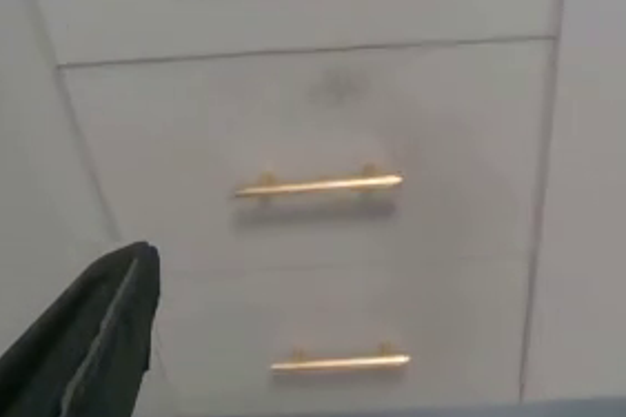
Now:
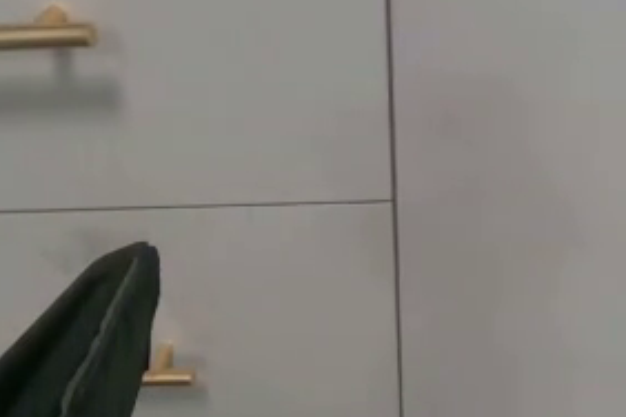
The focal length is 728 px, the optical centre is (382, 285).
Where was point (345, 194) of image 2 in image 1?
[516, 27]
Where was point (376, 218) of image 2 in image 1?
[539, 53]
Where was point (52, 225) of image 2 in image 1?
[310, 62]
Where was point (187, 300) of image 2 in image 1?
[392, 124]
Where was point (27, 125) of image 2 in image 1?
out of view
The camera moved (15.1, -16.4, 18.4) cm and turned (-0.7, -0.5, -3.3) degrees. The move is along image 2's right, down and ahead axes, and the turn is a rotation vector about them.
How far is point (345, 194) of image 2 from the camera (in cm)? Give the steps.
Match in image 1: (516, 27)
Lens distortion: small
Without the rotation = (516, 27) rotated by (0.7, 0.5, 3.3) degrees = (538, 25)
Disparity in x = 538 - 345 = 193 px
Pixels from centre = 538 - 382 = 156 px
Depth = (focal length × move right - pixels from centre × move ahead) / disparity = (728 × 15.1 - 156 × 18.4) / 193 = (10992.8 - 2870.4) / 193 = 8122.4 / 193 = 42.1 cm
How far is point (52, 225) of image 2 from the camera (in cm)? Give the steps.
Match in image 1: (310, 62)
Lens distortion: small
Without the rotation = (310, 62) rotated by (0.7, 0.5, 3.3) degrees = (329, 49)
Disparity in x = 329 - 52 = 277 px
Pixels from centre = 329 - 382 = -53 px
Depth = (focal length × move right - pixels from centre × move ahead) / disparity = (728 × 15.1 - (-53) × 18.4) / 277 = (10992.8 - (-975.2)) / 277 = 11968 / 277 = 43.2 cm
